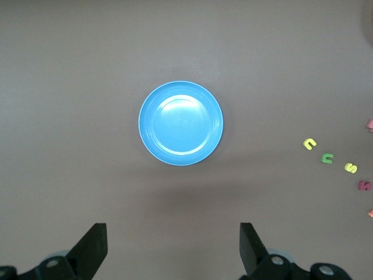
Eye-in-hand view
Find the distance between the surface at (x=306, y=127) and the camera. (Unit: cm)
~53.9 cm.
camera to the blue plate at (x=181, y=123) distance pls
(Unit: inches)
~21.4 in.
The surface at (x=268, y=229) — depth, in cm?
~57.2 cm.
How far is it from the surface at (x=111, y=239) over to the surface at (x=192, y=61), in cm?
~49.9 cm.
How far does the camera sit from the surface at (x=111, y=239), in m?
~0.592 m.
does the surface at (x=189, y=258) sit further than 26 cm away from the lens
Yes.
